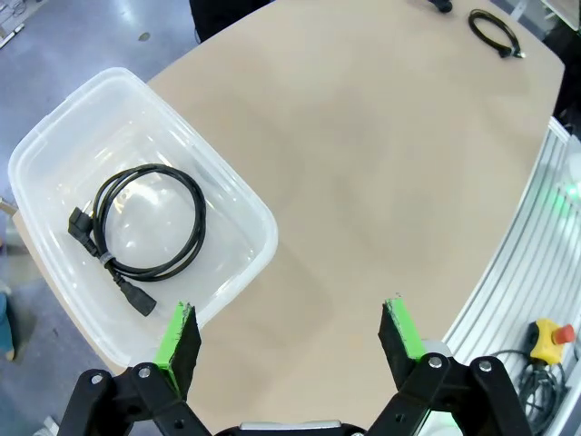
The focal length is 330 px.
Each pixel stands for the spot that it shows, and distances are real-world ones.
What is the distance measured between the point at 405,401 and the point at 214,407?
0.34 metres

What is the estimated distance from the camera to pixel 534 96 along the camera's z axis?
54.6cm

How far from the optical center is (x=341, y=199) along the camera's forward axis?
43.8 centimetres

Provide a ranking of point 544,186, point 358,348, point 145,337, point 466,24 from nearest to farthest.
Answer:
1. point 145,337
2. point 358,348
3. point 466,24
4. point 544,186

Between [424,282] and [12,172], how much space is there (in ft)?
1.82

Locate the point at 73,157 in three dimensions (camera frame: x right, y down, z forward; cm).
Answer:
(-31.2, -9.6, 39.7)

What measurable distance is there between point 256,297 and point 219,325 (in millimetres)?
57

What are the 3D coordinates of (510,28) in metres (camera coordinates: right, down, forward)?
(0.593, -0.525, 0.626)

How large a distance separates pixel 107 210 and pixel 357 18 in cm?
56.8

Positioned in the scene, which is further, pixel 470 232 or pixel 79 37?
pixel 79 37

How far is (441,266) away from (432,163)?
159 millimetres

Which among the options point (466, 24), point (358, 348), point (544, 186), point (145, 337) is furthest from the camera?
point (544, 186)

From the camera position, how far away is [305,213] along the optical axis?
1.406 feet

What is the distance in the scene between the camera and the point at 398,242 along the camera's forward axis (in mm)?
424

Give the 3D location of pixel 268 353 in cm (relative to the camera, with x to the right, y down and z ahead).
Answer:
(-2.6, 15.3, 37.1)

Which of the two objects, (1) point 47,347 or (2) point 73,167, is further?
(1) point 47,347

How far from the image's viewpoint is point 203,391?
0.35 metres

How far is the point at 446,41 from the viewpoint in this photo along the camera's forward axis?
0.56 metres

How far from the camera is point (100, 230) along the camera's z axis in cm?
37.0

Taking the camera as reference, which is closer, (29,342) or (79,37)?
(29,342)

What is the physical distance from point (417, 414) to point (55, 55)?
2504mm

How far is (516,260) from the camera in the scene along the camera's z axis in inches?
23.06

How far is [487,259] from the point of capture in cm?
42.6
